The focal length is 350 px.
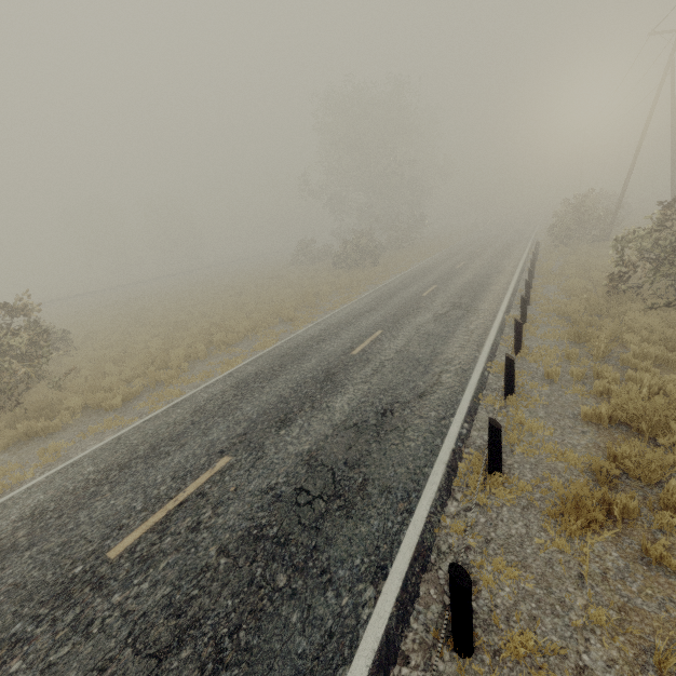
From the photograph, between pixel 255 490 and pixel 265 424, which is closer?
pixel 255 490

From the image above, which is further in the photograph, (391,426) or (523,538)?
(391,426)

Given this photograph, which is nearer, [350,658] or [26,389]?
[350,658]

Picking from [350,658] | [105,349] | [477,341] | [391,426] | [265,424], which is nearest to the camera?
[350,658]

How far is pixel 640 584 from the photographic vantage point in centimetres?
375

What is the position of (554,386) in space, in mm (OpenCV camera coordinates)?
(4893, 1088, 7817)

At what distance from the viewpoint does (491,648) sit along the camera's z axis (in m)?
3.40

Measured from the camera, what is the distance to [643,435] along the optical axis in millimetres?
5927

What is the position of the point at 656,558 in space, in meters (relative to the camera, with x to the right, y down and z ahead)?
(3.58, 2.49, 3.89)

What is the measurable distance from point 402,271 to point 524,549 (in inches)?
913

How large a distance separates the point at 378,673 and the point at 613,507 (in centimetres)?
346

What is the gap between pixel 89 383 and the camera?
1140cm

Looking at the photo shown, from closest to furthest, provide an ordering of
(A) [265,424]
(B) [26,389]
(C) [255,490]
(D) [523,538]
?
(D) [523,538] < (C) [255,490] < (A) [265,424] < (B) [26,389]

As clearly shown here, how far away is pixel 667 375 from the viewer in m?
7.77

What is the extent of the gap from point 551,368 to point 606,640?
18.7ft

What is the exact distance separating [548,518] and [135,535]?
5.83 meters

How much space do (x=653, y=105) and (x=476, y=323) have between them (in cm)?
2212

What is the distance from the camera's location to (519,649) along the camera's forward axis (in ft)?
10.6

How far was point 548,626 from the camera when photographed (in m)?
3.51

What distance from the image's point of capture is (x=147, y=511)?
5461mm

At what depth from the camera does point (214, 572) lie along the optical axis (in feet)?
14.1

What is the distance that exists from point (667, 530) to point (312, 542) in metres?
4.41
